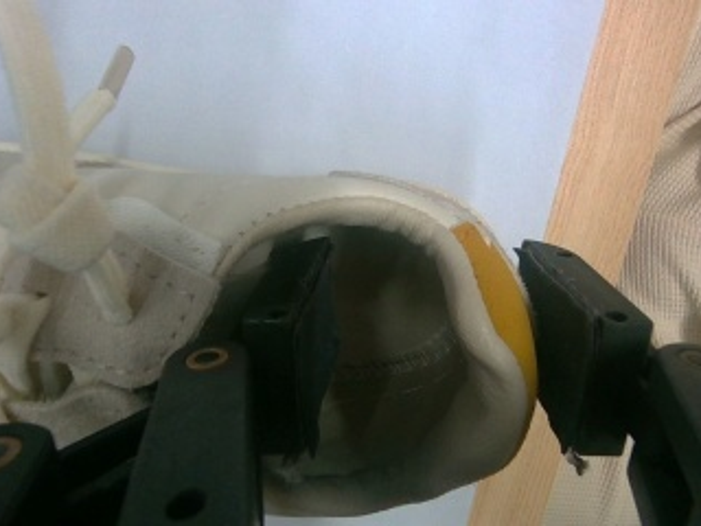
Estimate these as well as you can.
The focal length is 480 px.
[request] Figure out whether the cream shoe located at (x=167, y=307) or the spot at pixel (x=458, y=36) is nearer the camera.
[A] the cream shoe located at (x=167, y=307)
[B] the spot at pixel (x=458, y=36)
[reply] [A] the cream shoe located at (x=167, y=307)
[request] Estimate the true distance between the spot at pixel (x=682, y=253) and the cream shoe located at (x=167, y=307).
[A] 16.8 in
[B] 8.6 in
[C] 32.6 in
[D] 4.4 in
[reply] [B] 8.6 in
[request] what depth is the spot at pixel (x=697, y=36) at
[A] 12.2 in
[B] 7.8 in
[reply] [B] 7.8 in
